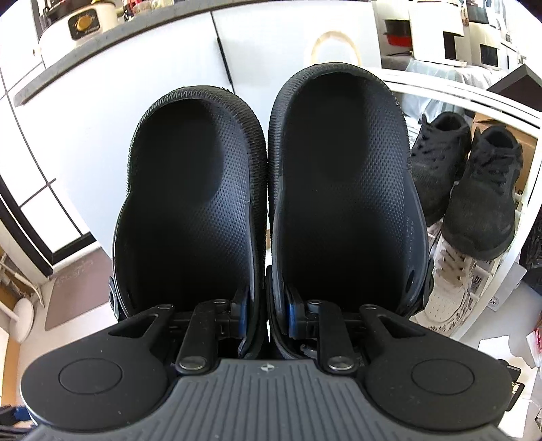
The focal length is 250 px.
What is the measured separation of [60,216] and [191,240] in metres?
1.307

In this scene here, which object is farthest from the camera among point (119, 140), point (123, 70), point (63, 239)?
point (63, 239)

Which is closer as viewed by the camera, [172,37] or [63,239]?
[172,37]

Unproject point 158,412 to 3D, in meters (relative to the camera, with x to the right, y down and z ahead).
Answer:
(-0.021, 0.035, 0.035)

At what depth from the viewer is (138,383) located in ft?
0.140

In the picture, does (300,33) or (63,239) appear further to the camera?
(63,239)

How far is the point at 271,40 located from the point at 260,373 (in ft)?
2.108

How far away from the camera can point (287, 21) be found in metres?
0.457

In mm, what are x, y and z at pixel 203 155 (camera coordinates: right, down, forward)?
(-32, -37, 118)

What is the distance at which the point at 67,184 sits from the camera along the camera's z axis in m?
0.461

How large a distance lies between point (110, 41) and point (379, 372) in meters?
0.631

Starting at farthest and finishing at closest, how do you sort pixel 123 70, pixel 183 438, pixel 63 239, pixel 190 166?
1. pixel 63 239
2. pixel 123 70
3. pixel 190 166
4. pixel 183 438

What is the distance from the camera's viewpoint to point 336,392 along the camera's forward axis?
0.143ft

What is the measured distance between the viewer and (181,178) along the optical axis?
0.121m

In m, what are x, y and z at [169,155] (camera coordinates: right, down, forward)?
(-0.051, -0.038, 0.118)

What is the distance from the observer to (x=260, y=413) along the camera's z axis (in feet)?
0.126

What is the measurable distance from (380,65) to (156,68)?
640mm

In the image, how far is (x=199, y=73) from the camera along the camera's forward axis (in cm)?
46.5

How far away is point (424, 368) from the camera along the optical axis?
0.047 metres

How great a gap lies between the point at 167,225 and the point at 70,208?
1248 mm

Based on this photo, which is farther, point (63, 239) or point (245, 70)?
point (63, 239)

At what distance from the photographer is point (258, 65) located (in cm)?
50.4

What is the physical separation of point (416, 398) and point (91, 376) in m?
0.075
